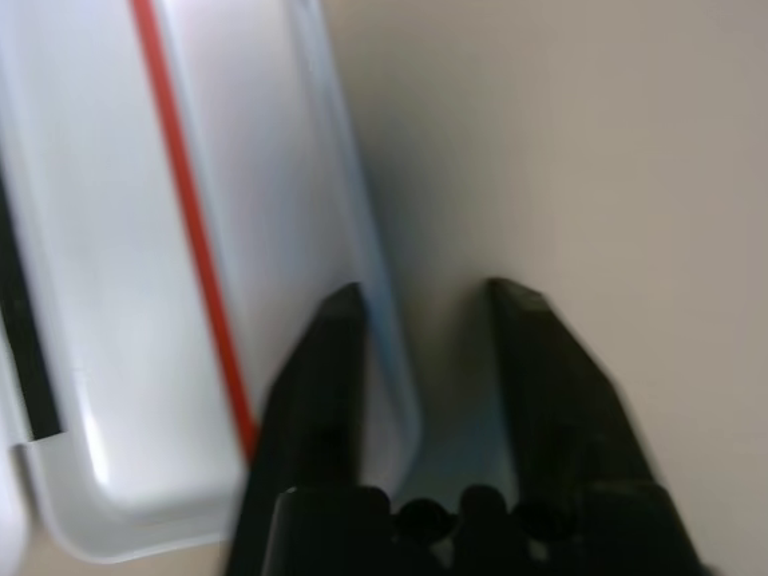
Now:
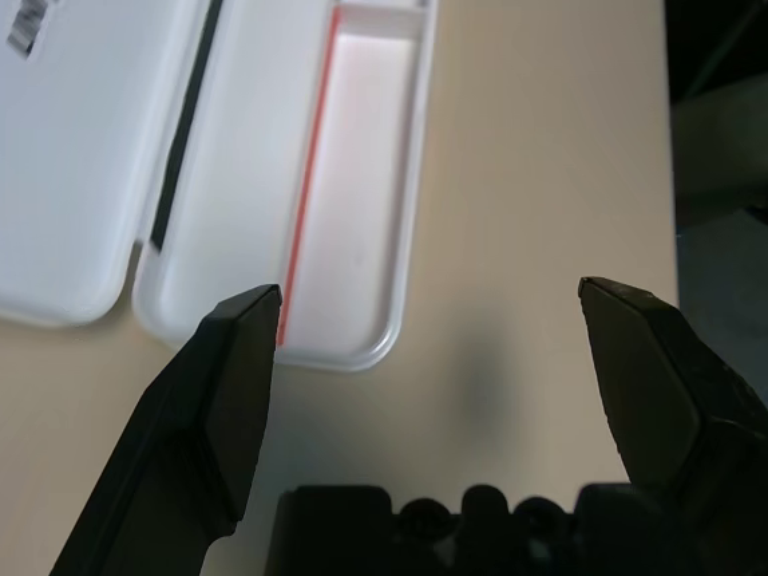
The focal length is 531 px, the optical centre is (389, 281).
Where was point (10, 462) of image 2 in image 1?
out of view
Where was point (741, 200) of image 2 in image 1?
out of view
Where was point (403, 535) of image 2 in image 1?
on the gripper
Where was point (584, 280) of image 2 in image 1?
on the gripper
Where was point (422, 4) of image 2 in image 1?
out of view
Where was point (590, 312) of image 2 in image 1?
on the gripper
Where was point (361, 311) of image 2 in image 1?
hidden
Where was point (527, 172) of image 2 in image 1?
out of view
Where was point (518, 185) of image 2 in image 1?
out of view
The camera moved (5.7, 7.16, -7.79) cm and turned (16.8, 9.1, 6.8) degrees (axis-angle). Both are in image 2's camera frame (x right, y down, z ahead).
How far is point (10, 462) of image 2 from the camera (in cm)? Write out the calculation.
In image 1: out of view, so can't triangulate
Depth by eye ≈ 16.2 cm
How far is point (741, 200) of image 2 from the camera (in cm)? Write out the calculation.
In image 1: out of view, so can't triangulate
Depth by eye ≈ 35.6 cm
